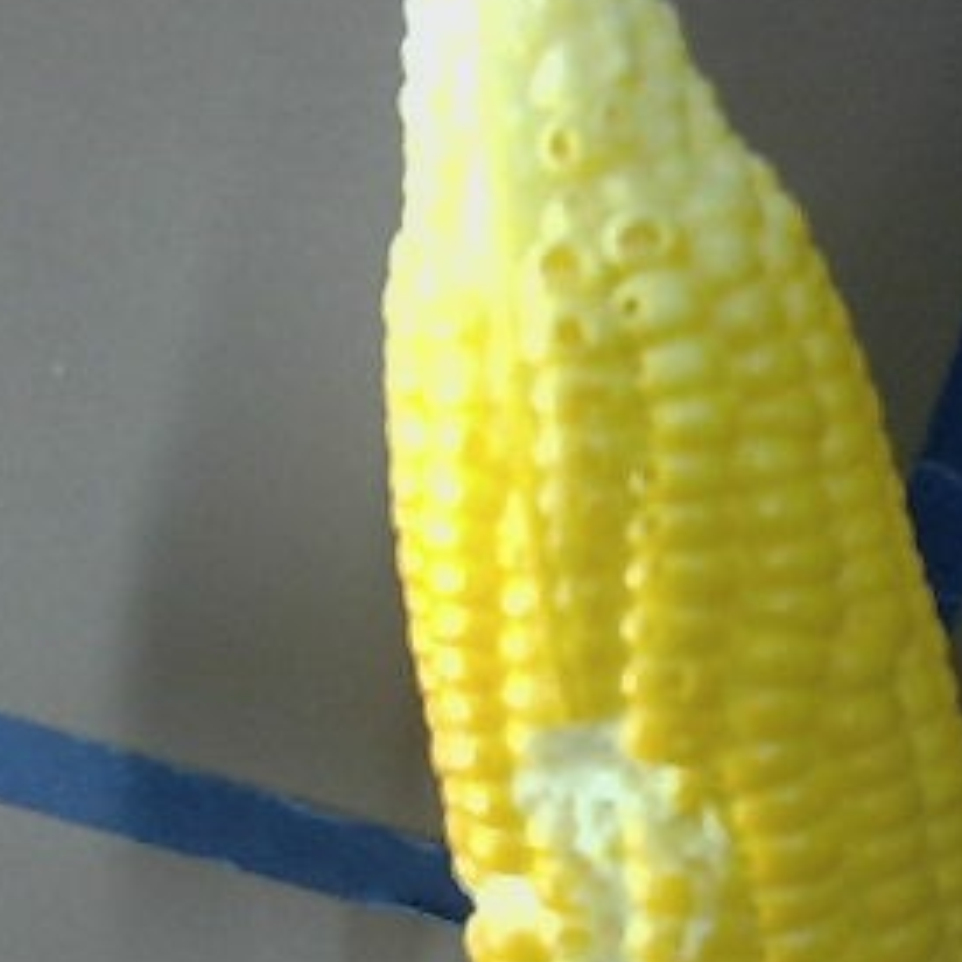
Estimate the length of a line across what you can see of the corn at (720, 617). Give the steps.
Physical span ≈ 4.4 cm
Endpoints: (418, 684), (921, 574)
Apparent span = √((921 − 418)² + (684 − 574)²) = 515 px
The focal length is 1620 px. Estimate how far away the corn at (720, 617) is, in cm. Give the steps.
Depth = focal length × physical span / apparent span = 1620 × 4.4 / 515 = 13.8 cm
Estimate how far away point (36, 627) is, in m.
0.174
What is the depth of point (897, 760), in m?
0.134
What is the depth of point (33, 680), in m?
0.176
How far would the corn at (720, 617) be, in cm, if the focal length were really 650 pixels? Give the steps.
Depth = focal length × physical span / apparent span = 650 × 4.4 / 515 = 5.6 cm
